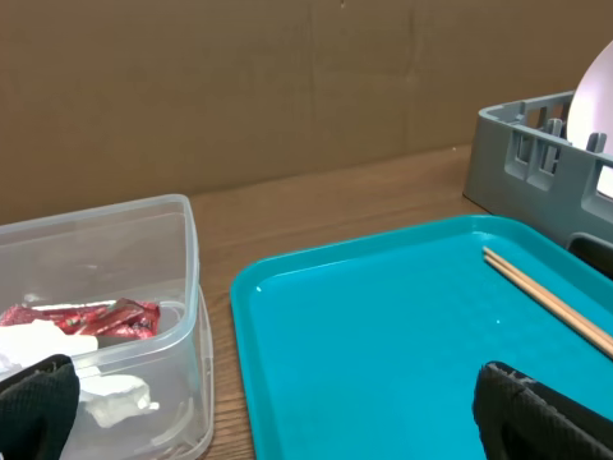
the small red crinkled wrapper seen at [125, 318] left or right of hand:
left
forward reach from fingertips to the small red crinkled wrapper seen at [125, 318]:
19.4 centimeters
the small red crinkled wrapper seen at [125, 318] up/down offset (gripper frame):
down by 13.5 centimeters
